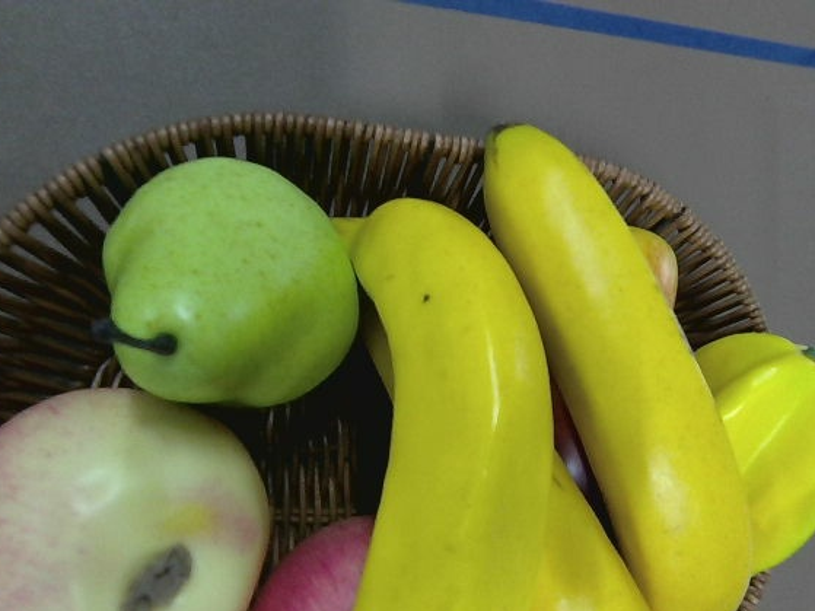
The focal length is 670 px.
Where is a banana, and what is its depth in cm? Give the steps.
Location: (630, 379)
Edge pixels: (564, 397), (689, 347)
Apparent span = √((689 - 564)² + (397 - 347)²) = 135 px
Actual span ≈ 3.7 cm
Distance from the camera = focal length × actual span / apparent span = 670 × 3.7 / 135 = 18.4 cm
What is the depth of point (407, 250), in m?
0.178
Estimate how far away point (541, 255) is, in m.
0.193
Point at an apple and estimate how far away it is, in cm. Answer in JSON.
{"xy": [111, 509], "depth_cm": 16.0}
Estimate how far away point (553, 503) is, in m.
0.182
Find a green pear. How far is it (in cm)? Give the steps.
Location: (232, 280)
Edge pixels: (103, 269), (356, 295)
Apparent span = √((356 - 103)² + (295 - 269)²) = 254 px
Actual span ≈ 6.6 cm
Distance from the camera = focal length × actual span / apparent span = 670 × 6.6 / 254 = 17.4 cm
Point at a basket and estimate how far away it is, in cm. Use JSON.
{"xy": [31, 292], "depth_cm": 20.0}
